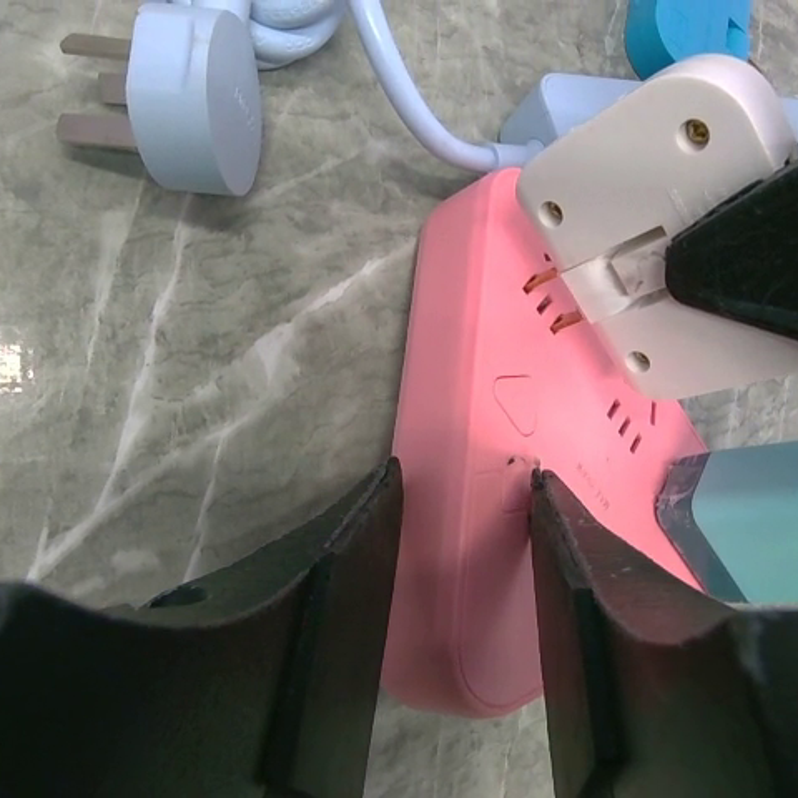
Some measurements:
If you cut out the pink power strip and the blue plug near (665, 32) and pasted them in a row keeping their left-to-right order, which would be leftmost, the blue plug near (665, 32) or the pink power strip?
The pink power strip
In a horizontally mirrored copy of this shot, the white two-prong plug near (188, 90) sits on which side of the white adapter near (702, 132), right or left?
Right
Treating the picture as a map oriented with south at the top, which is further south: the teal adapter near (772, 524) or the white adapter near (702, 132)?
The white adapter
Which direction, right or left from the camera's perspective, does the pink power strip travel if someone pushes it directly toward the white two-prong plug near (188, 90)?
Left
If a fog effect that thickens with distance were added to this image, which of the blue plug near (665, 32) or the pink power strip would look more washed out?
The blue plug
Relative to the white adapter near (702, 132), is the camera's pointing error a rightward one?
No
